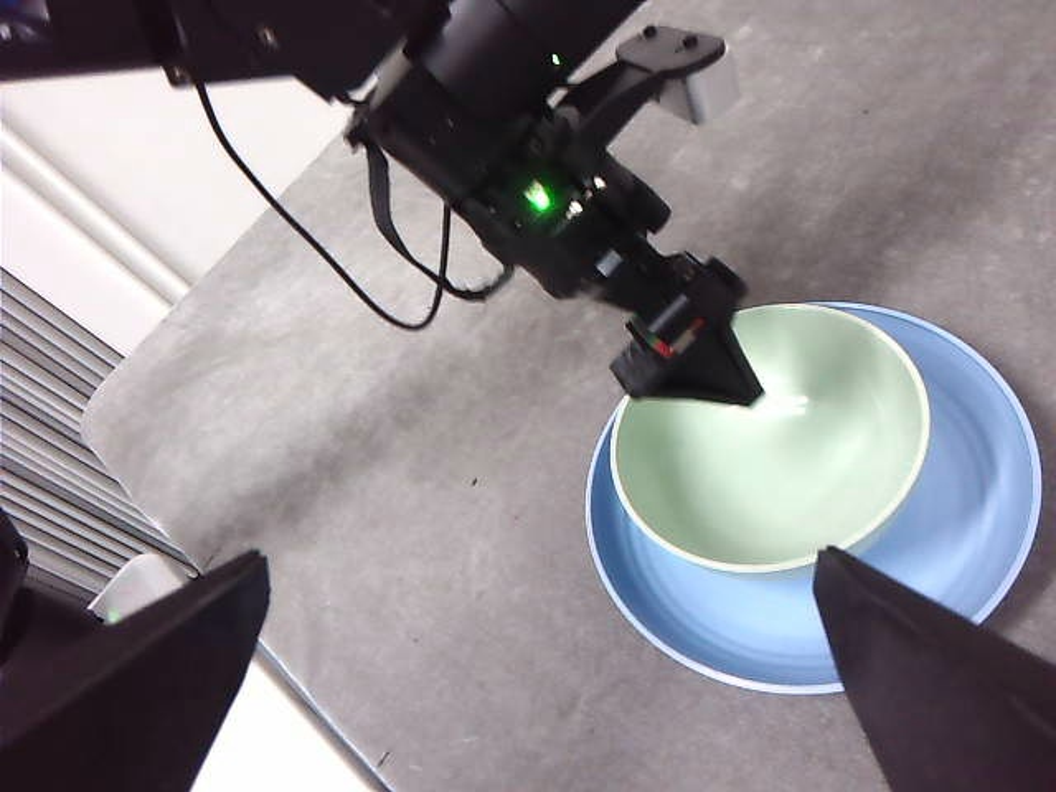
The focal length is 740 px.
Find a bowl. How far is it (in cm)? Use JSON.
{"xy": [761, 485], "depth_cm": 36.6}
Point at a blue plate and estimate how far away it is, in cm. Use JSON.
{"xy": [746, 631], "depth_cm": 33.2}
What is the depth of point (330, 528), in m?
0.491
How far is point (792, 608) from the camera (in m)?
0.330
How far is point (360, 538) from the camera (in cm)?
47.4
